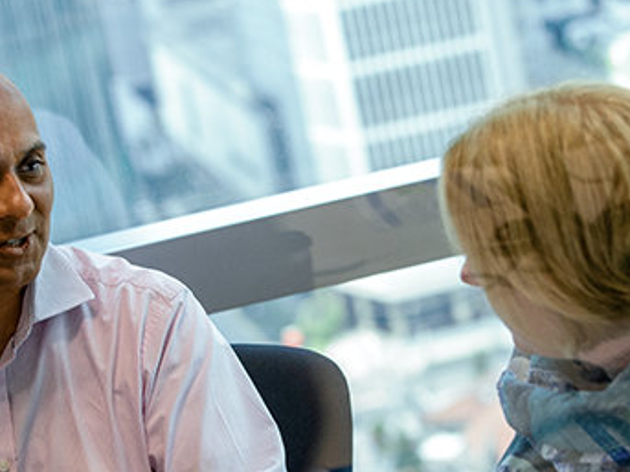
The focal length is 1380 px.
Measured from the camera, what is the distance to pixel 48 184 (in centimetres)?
154

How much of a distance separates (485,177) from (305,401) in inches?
13.8

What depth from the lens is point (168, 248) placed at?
5.30 ft

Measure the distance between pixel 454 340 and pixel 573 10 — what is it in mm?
369

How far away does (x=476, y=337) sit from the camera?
1.45 meters

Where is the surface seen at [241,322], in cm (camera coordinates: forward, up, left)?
(158, -10, 8)

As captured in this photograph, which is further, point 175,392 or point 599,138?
point 175,392

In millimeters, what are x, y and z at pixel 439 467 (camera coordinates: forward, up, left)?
(1498, -253, -137)

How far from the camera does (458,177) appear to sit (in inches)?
54.9

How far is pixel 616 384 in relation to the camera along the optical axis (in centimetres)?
132

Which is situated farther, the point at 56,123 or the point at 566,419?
the point at 56,123

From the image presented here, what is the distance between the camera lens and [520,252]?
135 centimetres

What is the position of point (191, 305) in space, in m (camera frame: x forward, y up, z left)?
(1.60, -0.08, 0.14)

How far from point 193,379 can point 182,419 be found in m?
0.05

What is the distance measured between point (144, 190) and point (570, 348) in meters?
0.55

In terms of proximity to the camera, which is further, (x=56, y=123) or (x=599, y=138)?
(x=56, y=123)

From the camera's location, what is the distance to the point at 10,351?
156 centimetres

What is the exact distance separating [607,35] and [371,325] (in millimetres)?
396

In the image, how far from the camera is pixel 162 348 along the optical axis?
159cm

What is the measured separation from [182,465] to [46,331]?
0.22 meters

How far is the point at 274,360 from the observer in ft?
5.18
